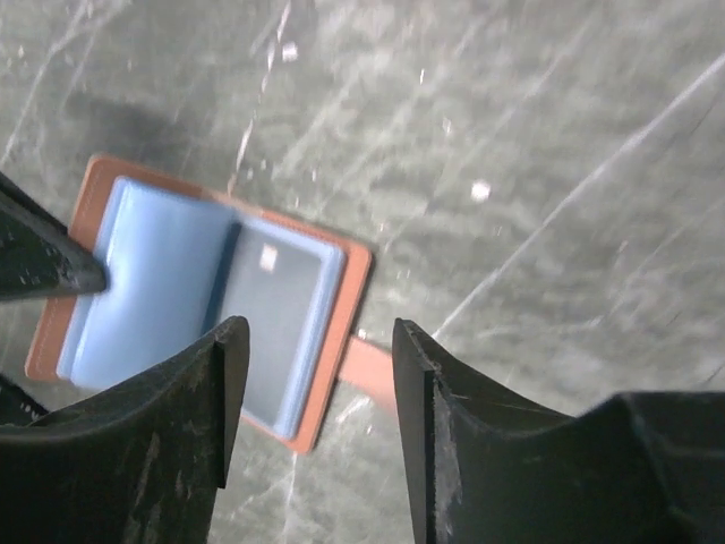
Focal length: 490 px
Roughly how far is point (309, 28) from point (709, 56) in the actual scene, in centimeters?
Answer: 15.8 centimeters.
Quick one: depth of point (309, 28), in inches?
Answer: 8.9 inches.
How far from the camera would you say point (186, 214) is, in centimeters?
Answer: 21.2 centimeters.
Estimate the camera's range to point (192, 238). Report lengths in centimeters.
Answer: 21.6 centimeters.
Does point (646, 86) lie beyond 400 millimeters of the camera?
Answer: No.
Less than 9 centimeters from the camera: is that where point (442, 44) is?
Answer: No.
